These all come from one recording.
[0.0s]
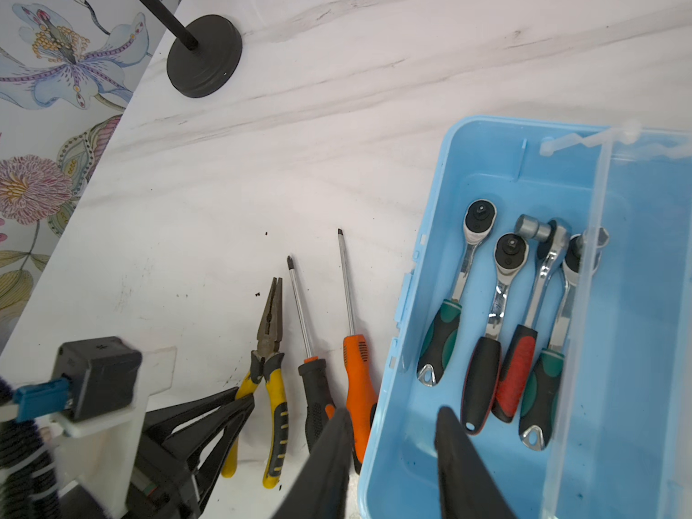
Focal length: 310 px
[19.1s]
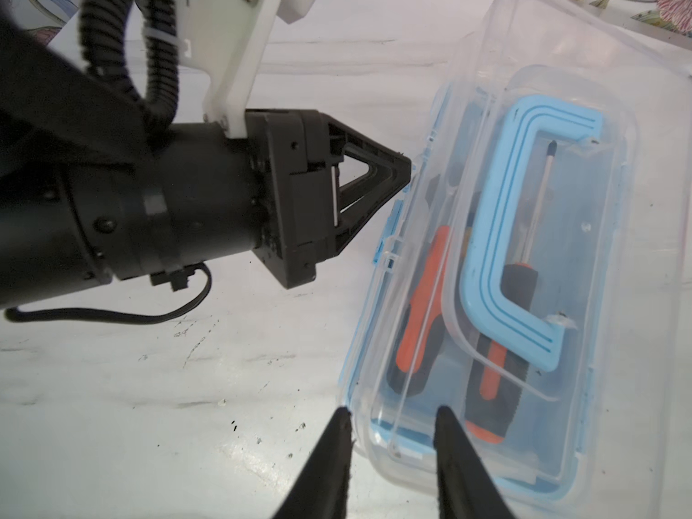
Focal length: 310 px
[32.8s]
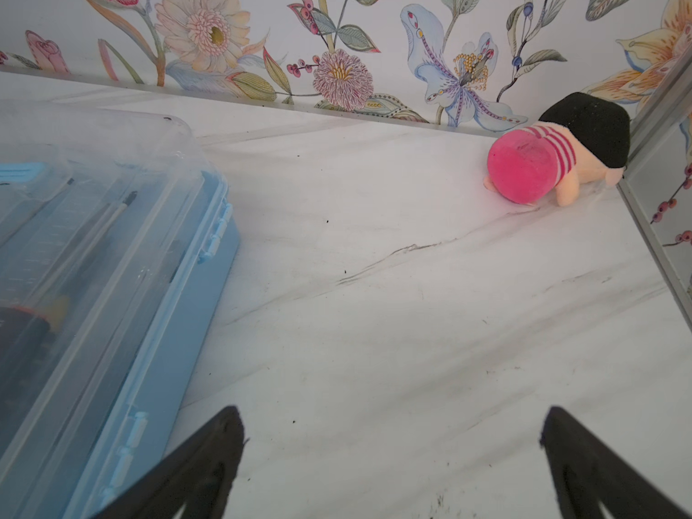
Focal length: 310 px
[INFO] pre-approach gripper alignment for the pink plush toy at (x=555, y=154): 0.192 meters to the right, then 0.024 meters up
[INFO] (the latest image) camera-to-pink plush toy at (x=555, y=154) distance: 0.346 meters
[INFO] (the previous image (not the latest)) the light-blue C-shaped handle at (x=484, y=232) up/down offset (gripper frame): 0.033 meters up
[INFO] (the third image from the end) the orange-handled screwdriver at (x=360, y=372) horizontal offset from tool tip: 0.023 meters to the left
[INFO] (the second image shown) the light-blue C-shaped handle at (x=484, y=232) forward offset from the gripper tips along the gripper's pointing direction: 0.066 meters
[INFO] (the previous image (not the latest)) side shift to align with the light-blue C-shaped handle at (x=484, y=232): 0.045 meters to the right
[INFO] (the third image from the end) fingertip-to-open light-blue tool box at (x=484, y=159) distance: 0.224 meters
